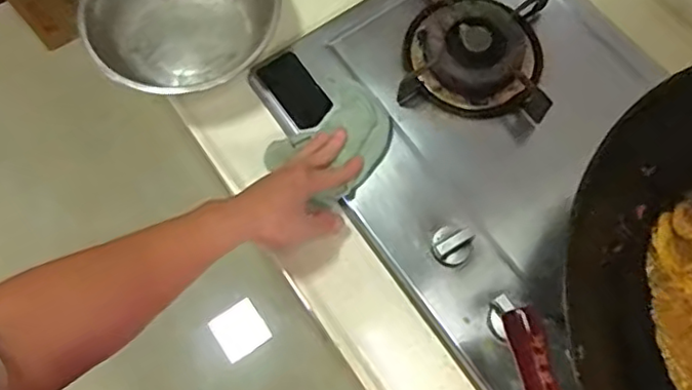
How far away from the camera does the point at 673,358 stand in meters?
0.586

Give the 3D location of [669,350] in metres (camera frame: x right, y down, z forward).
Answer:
(0.282, 0.132, 0.588)

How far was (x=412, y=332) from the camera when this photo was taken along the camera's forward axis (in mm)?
678

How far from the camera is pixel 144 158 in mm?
1902

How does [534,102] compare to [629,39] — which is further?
[629,39]

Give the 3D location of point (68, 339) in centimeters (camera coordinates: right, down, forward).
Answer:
(-19.4, 9.9, 44.9)

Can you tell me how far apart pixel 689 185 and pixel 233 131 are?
48.0 centimetres

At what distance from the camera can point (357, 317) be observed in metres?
0.680

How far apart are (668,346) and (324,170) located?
352 mm

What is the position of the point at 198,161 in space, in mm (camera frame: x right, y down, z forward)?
(-453, -106, 1919)

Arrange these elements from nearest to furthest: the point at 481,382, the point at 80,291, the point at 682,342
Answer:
the point at 80,291 < the point at 682,342 < the point at 481,382

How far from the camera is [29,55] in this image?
66.75 inches

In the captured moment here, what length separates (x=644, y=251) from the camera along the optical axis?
59.9cm

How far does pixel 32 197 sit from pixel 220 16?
4.769 ft

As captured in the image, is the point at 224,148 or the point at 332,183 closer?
the point at 332,183

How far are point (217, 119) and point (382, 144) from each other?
201mm

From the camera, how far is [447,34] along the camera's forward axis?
72.5 centimetres

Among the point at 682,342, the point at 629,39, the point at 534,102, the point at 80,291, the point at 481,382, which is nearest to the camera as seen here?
the point at 80,291

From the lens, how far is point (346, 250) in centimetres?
69.6

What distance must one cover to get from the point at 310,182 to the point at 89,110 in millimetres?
1386

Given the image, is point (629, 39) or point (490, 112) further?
point (629, 39)

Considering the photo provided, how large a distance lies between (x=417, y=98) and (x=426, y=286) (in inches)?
8.29

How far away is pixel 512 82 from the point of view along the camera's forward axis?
725 mm
